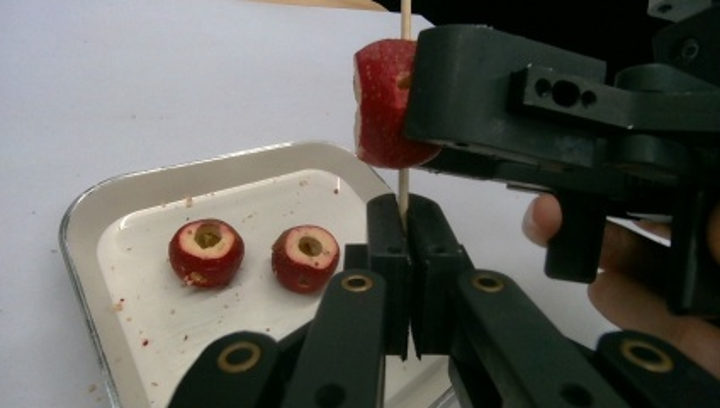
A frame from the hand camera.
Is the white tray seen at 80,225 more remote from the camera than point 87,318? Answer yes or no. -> Yes.
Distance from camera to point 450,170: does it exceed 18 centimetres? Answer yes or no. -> No.
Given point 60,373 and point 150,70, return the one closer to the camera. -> Point 60,373.
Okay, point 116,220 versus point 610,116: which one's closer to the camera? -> Point 610,116.
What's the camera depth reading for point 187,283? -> Around 14.8 centimetres.
